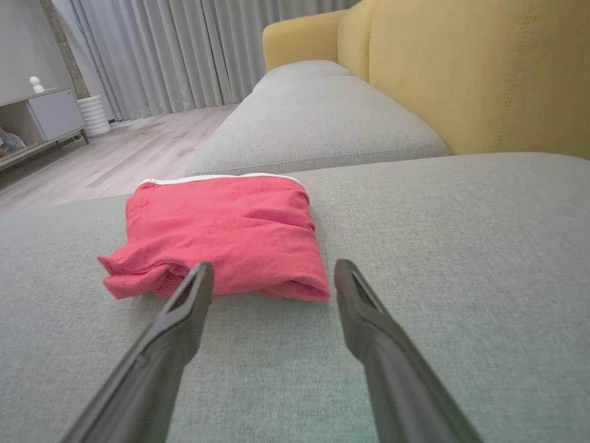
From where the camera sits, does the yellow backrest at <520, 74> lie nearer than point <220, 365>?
no
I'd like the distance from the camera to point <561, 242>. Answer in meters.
0.24 m
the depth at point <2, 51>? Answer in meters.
2.24 m
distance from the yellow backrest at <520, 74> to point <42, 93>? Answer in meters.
3.00 m
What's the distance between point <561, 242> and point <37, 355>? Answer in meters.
0.39 m
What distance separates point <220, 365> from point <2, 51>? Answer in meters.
3.42 m
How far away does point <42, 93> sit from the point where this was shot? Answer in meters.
2.24 m
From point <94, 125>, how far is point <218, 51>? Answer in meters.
1.50 m
